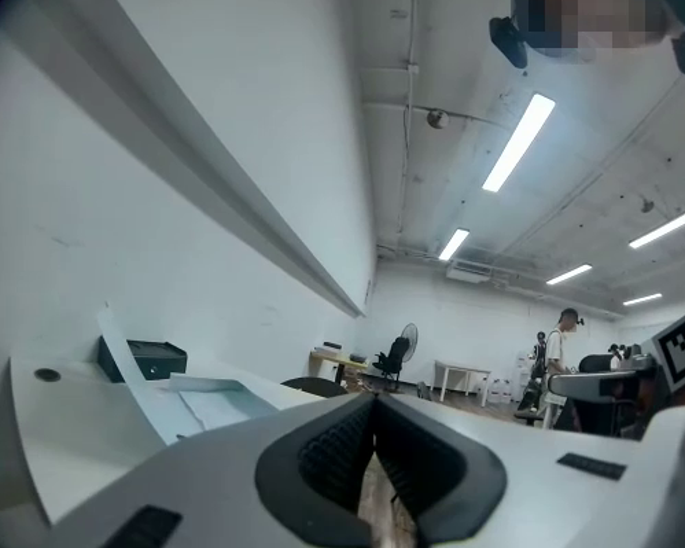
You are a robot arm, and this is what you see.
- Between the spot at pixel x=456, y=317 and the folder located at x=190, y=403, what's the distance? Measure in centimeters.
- Approximately 517.6 centimeters.
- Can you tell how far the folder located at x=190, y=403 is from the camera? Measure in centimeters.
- Approximately 40.5 centimeters.
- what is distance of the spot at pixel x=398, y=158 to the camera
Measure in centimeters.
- Approximately 237.1 centimeters.
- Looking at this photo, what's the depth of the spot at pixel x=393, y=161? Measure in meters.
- Approximately 2.439 meters.
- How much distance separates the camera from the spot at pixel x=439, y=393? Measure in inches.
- Approximately 142.8 inches.
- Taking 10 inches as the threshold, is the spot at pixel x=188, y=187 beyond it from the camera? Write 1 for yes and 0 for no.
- 1
